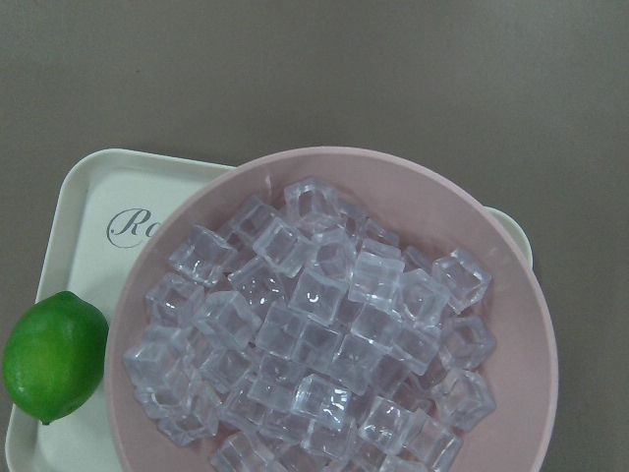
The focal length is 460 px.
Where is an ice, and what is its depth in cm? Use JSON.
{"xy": [457, 270], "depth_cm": 23.8}
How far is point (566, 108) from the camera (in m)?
0.316
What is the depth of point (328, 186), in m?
0.239
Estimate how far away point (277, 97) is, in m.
0.315
